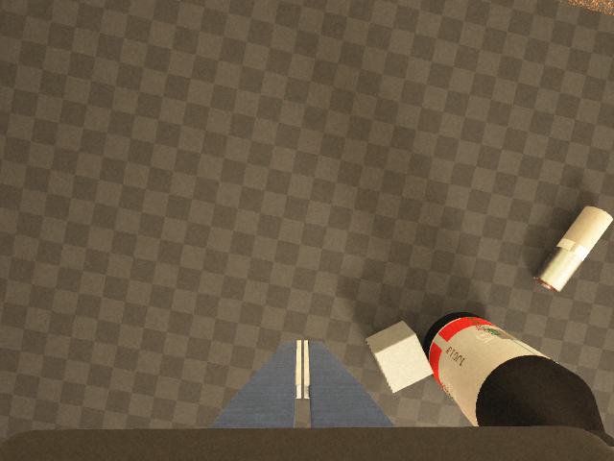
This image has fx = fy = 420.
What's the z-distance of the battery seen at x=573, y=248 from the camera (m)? about 0.322 m
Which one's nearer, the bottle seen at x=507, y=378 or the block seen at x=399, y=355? the bottle
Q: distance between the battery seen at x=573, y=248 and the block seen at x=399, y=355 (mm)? about 159 mm
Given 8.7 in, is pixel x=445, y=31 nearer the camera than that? no
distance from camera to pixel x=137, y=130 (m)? about 0.315 m
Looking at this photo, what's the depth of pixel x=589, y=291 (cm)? about 34.5 cm
